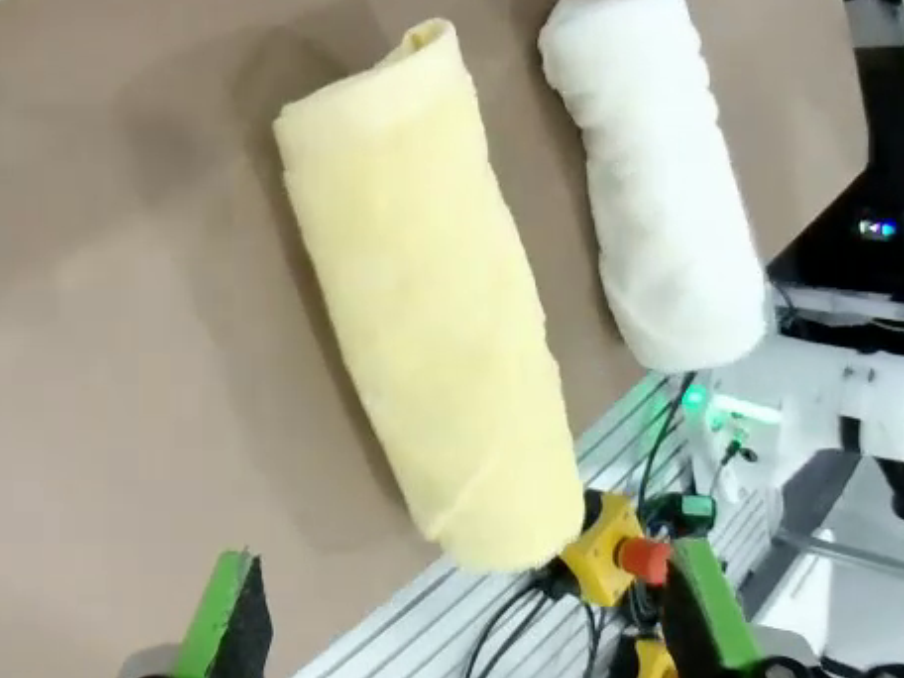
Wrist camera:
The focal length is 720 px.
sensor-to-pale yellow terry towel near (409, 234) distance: 24.7 cm.
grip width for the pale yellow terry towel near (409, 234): 8.0 cm.
